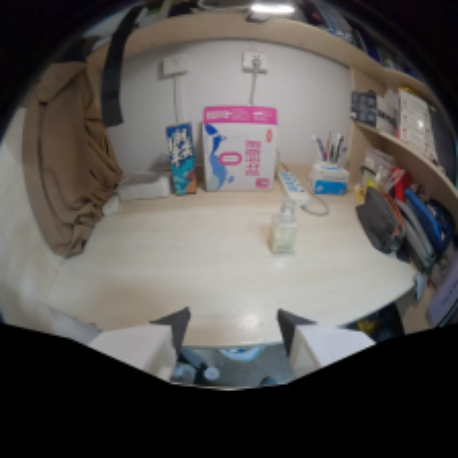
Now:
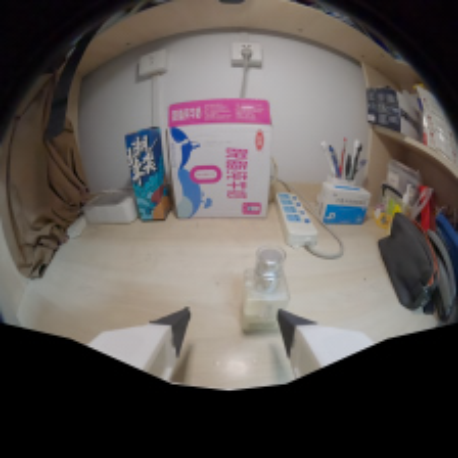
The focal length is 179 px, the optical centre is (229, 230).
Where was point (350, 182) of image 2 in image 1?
[334, 164]
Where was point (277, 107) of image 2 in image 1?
[278, 106]
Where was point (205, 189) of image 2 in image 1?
[229, 169]
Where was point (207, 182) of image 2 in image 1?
[231, 164]
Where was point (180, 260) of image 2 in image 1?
[220, 218]
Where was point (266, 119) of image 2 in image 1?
[274, 121]
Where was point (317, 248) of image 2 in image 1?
[311, 208]
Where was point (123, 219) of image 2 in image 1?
[161, 194]
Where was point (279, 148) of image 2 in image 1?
[279, 138]
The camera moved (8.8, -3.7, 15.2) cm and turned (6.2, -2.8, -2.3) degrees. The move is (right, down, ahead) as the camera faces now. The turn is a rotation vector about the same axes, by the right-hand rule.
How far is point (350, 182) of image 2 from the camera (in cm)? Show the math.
Same point in image 1: (334, 164)
Lens distortion: too large to triangulate
Depth ~ 39.3 cm
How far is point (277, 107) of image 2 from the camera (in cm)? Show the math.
Same point in image 1: (278, 106)
Lens distortion: too large to triangulate
Depth ~ 41.7 cm
